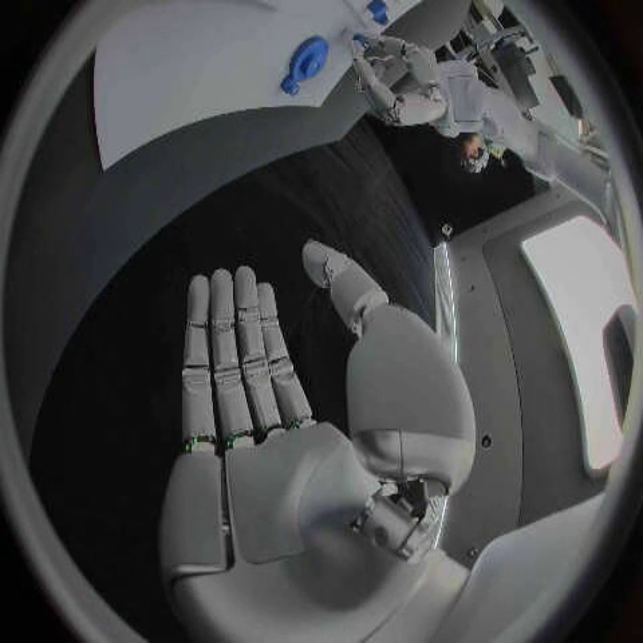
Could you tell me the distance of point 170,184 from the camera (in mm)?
155

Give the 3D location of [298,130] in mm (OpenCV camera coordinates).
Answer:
(-41, -342, 318)

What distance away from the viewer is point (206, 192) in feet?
0.798

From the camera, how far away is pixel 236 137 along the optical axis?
0.196 metres

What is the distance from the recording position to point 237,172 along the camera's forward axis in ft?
0.918

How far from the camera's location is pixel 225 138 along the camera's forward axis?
17.9 cm

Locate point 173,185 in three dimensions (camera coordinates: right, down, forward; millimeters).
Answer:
(-181, -137, 160)

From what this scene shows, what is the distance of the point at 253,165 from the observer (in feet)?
1.010

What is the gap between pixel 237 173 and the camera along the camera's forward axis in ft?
0.926

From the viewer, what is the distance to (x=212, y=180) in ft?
0.759

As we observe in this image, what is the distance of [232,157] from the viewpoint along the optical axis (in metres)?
0.229
